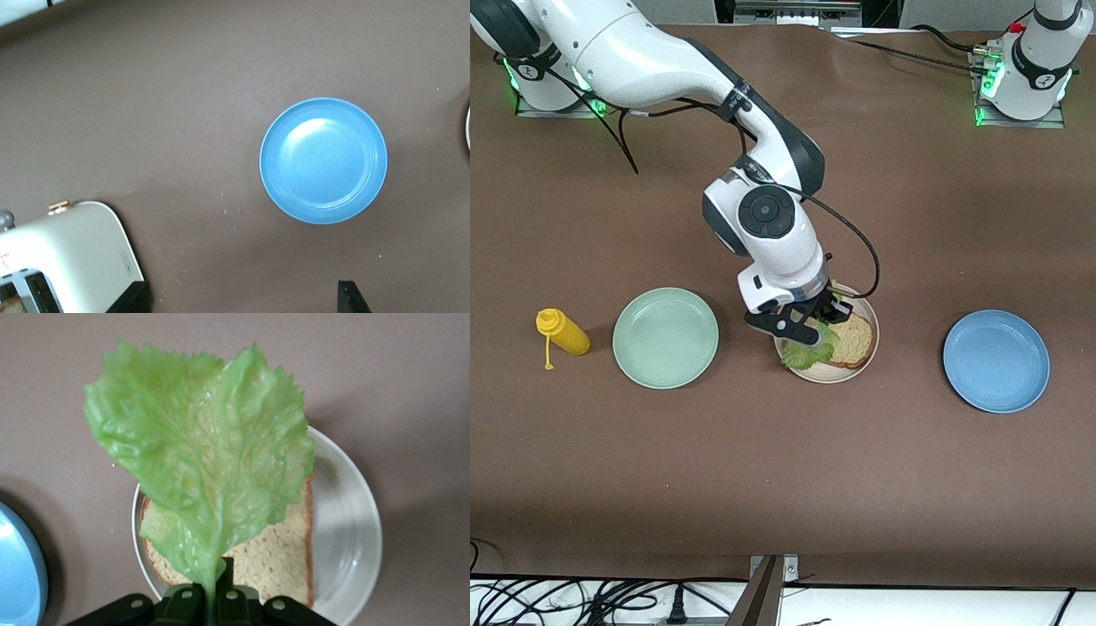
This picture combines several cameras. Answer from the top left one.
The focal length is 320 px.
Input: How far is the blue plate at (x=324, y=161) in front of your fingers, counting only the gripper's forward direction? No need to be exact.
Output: 350 millimetres
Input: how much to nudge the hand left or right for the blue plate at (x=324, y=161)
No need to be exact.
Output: 105 millimetres right
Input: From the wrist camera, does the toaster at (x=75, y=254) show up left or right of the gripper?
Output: left
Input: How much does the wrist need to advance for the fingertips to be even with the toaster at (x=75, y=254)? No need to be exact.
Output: 239 millimetres
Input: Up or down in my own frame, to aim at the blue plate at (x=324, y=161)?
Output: up
